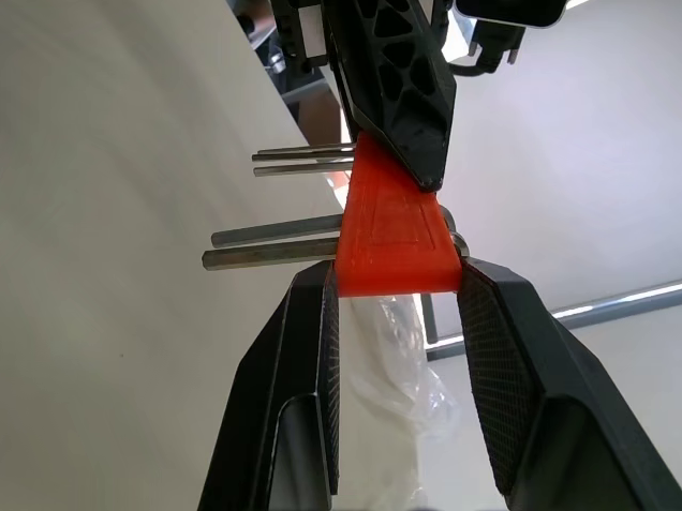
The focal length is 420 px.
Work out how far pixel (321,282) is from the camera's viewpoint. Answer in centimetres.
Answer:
8.3 centimetres.
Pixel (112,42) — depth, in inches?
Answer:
12.6 inches.
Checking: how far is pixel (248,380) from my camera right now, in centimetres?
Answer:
6.4 centimetres.
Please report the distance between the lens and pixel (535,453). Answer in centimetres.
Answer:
6.3 centimetres.
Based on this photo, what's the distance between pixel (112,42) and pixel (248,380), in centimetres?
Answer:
35.4 centimetres.
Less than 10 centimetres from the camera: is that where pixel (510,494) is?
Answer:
Yes.
